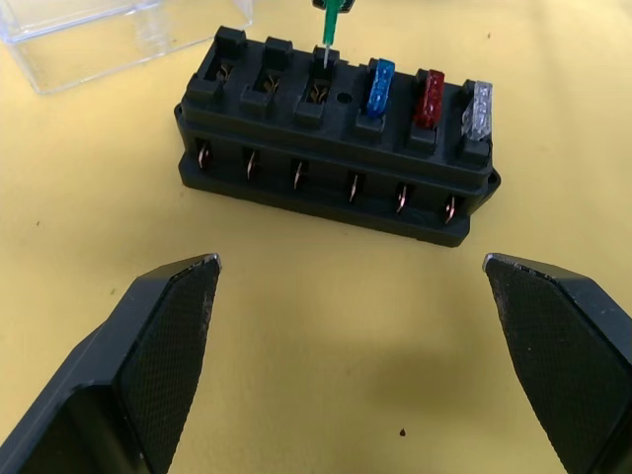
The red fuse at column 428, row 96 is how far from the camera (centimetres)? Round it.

Approximately 11 centimetres

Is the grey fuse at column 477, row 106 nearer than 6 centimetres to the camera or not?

No

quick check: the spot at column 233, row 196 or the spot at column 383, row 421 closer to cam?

The spot at column 383, row 421

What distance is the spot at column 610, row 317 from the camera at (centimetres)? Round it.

Approximately 6 centimetres

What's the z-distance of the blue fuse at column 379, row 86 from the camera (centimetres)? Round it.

Approximately 11 centimetres

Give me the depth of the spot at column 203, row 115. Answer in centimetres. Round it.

Approximately 11 centimetres

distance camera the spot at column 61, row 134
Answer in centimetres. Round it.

Approximately 13 centimetres

